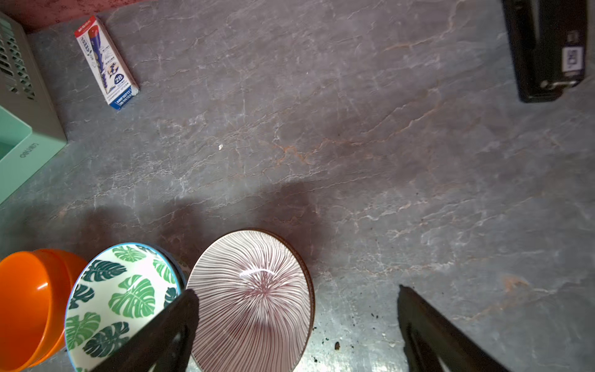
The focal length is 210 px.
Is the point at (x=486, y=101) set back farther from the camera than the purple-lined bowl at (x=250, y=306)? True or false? True
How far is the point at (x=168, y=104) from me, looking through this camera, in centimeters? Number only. 31.8
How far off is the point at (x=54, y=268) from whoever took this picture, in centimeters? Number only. 22.2
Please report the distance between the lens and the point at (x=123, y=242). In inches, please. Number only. 11.3
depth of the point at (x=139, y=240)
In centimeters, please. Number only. 28.3
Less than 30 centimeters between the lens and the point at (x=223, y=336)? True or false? True
